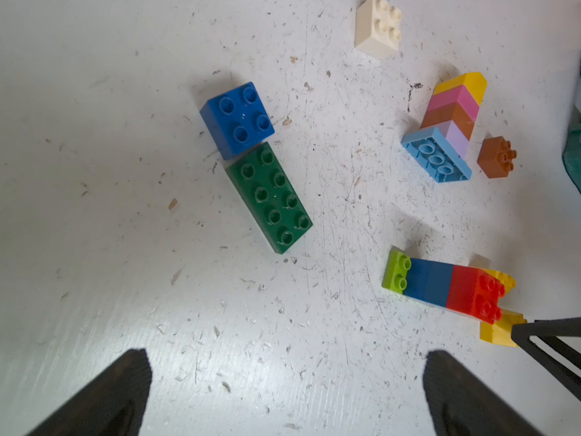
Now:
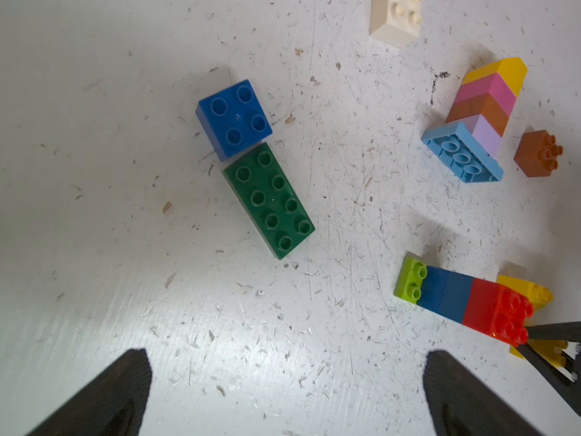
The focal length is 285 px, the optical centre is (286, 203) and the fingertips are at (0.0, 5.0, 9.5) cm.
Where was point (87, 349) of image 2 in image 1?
[92, 350]
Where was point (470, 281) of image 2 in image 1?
[451, 268]
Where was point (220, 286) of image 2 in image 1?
[224, 282]
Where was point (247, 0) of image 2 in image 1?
[247, 9]
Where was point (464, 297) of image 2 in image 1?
[446, 283]
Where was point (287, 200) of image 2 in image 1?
[288, 197]
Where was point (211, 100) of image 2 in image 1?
[219, 99]
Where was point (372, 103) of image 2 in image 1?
[358, 109]
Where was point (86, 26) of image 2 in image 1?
[93, 25]
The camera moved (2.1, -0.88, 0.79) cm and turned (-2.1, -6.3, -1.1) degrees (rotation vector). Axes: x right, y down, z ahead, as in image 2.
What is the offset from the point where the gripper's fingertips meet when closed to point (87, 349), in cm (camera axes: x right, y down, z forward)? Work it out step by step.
Match in image 1: (92, 350)
Lens distortion: small
With the camera's turn undone = (92, 350) rotated by (2.1, 6.3, 1.1) degrees = (135, 325)
Shift in x = 135 - 87 = 48 px
Pixels from centre = 135 - 286 = -151 px
Depth = (focal length × move right - pixels from centre × move ahead) / shift = (285 × 2.1 - (-151) × 0.79) / 48 = (598.5 - (-119.29)) / 48 = 717.79 / 48 = 15.0 cm
Right of the camera ≈ -10.6 cm
Down from the camera ≈ 7.2 cm
Offset = (right, down, depth) - fingertips = (-10.6, 7.2, 15.0) - (0.0, 5.0, 9.5) = (-10.6, 2.2, 5.5) cm
Between the fingers? no
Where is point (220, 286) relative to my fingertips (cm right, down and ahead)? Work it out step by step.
Match in image 1: (224, 282)
Lens distortion: small
With the camera's turn undone = (224, 282) rotated by (2.1, 6.3, 1.1) degrees = (255, 269)
Shift in x = 255 - 220 = 35 px
Pixels from centre = 255 - 286 = -31 px
Depth = (focal length × move right - pixels from centre × move ahead) / shift = (285 × 2.1 - (-31) × 0.79) / 35 = (598.5 - (-24.49)) / 35 = 622.99 / 35 = 17.8 cm
Right of the camera ≈ -4.1 cm
Down from the camera ≈ 4.8 cm
Offset = (right, down, depth) - fingertips = (-4.1, 4.8, 17.8) - (0.0, 5.0, 9.5) = (-4.1, -0.2, 8.3) cm
Between the fingers? no
